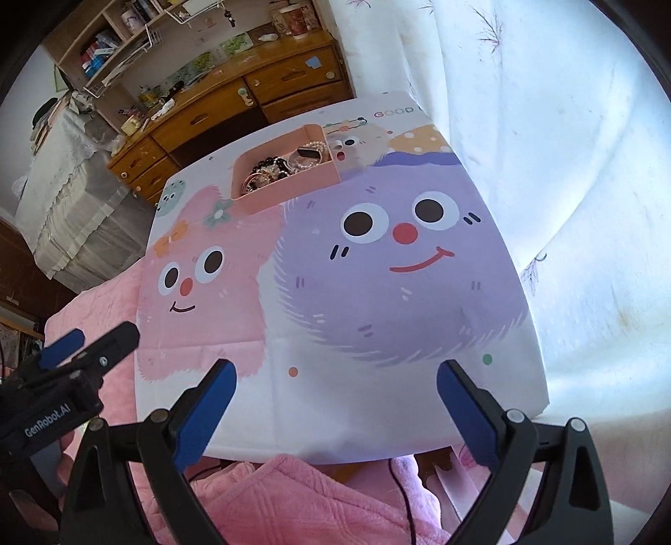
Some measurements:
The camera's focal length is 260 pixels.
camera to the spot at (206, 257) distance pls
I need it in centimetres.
40.7
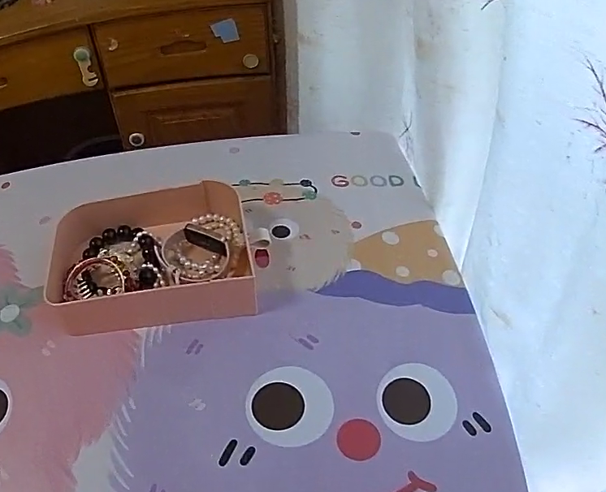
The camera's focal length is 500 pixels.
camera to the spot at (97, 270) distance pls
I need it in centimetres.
43.3
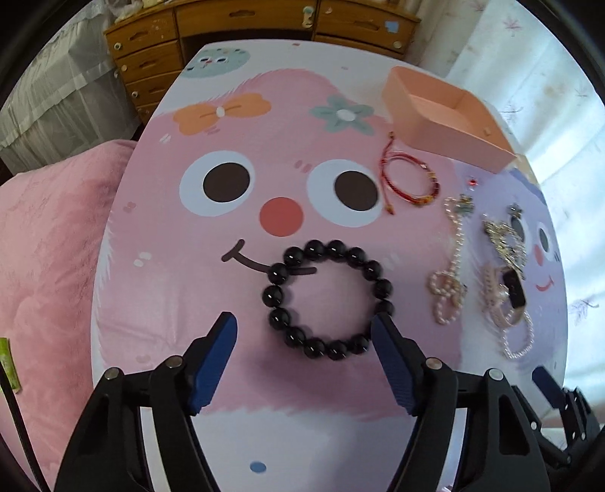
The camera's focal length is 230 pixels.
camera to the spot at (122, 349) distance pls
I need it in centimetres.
13.5
